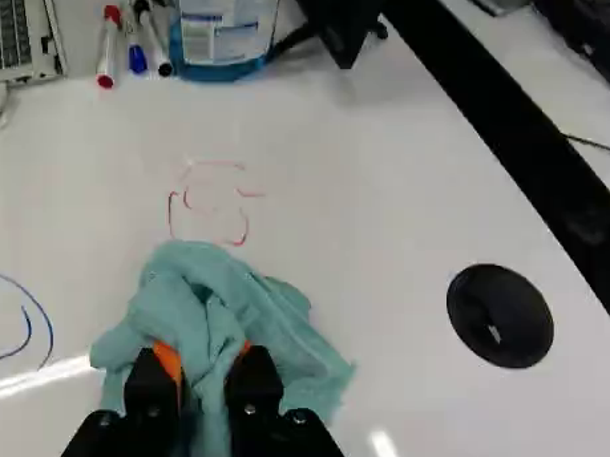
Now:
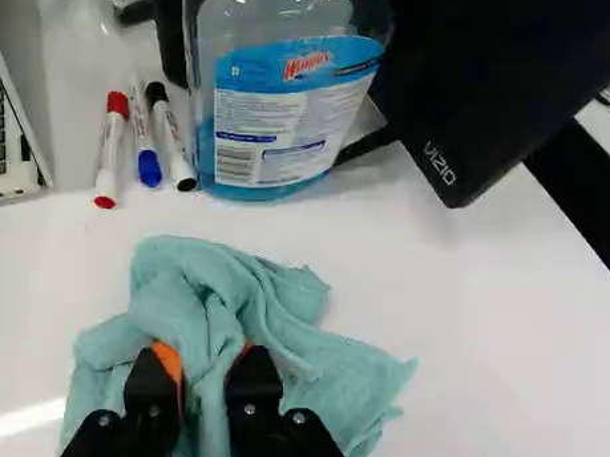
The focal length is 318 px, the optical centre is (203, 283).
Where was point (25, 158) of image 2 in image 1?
[45, 52]
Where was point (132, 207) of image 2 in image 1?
[126, 88]
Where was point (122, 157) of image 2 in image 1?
[117, 51]
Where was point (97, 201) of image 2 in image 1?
[100, 80]
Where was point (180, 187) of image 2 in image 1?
[160, 72]
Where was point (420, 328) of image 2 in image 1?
[326, 158]
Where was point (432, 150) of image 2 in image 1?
[330, 28]
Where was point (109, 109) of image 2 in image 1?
[106, 17]
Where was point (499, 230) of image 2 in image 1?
[390, 99]
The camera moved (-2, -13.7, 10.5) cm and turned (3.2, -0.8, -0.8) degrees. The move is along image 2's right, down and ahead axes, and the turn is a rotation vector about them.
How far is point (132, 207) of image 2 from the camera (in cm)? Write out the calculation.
Match in image 1: (126, 88)
Lens distortion: small
With the camera's turn undone = (126, 88) rotated by (-3.2, 0.8, 0.8) degrees = (136, 111)
Shift in y = 111 − 207 = -96 px
Pixels from centre = 111 − 283 = -172 px
Depth = (focal length × move down − pixels from centre × move ahead) / shift = (318 × (-13.7) − (-172) × 10.5) / (-96) = (-4356.6 − (-1806)) / (-96) = -2550.6 / (-96) = 26.6 cm
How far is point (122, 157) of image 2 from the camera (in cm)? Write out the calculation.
Match in image 1: (117, 51)
Lens distortion: small
With the camera's turn undone = (117, 51) rotated by (-3.2, 0.8, 0.8) degrees = (128, 77)
Shift in y = 77 − 157 = -80 px
Pixels from centre = 77 − 283 = -206 px
Depth = (focal length × move down − pixels from centre × move ahead) / shift = (318 × (-13.7) − (-206) × 10.5) / (-80) = (-4356.6 − (-2163)) / (-80) = -2193.6 / (-80) = 27.4 cm
